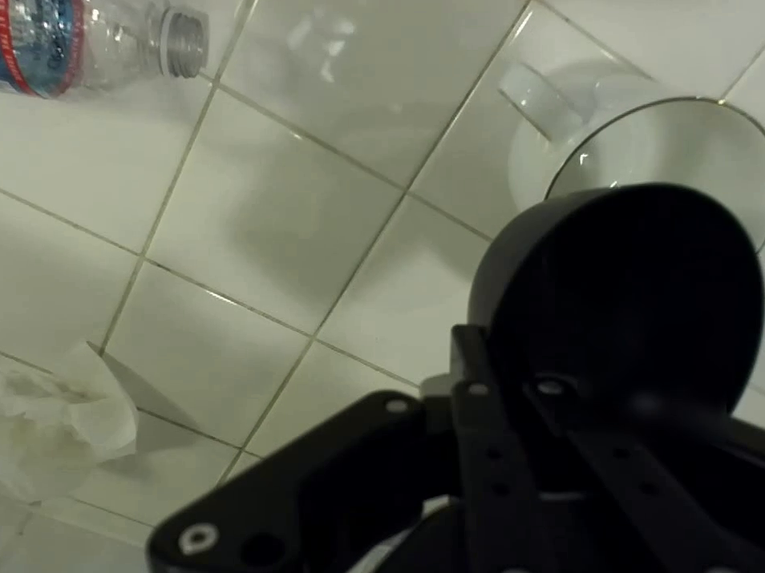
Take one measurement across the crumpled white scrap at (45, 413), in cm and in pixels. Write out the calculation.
True size ≈ 8.2 cm
Edge pixels: (20, 371), (86, 478)
Apparent size = √((86 - 20)² + (478 - 371)²) = 126 px
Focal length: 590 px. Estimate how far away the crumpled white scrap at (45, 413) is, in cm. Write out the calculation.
Depth = focal length · true size / apparent size = 590 · 8.2 / 126 = 38.4 cm
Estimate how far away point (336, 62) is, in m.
0.292
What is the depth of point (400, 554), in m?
0.086
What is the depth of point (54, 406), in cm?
36.0
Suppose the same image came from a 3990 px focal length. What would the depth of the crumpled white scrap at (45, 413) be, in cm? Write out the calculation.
Depth = focal length · true size / apparent size = 3990 · 8.2 / 126 = 259.7 cm
